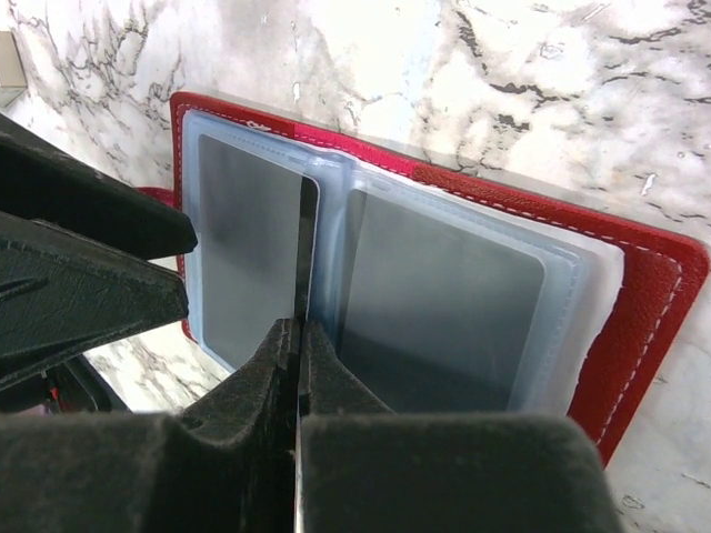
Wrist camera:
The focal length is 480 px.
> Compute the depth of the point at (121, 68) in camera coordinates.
It's 19.3 cm away.
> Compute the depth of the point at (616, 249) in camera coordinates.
It's 9.3 cm away.
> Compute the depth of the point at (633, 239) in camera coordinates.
It's 9.2 cm away.
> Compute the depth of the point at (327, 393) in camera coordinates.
It's 8.7 cm away.
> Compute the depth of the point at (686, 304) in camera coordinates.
It's 9.0 cm away.
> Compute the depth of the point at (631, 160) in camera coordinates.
It's 9.1 cm away.
